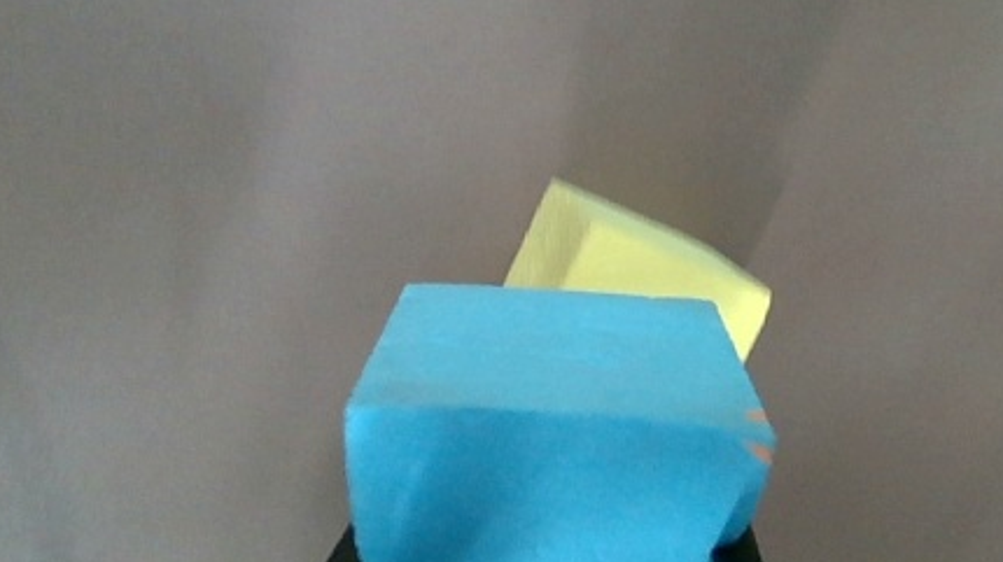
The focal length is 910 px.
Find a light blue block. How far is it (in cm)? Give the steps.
Position in the image: (551, 446)
Edge pixels: (355, 523), (747, 523)
Span in the image = 747 − 355 = 392 px
Physical span ≈ 5.5 cm
Distance from the camera = focal length × physical span / span in the image = 910 × 5.5 / 392 = 12.8 cm
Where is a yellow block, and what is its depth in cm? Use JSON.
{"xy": [588, 243], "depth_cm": 24.5}
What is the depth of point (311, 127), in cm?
27.8
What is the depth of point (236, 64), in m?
0.268
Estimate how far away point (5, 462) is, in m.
0.281
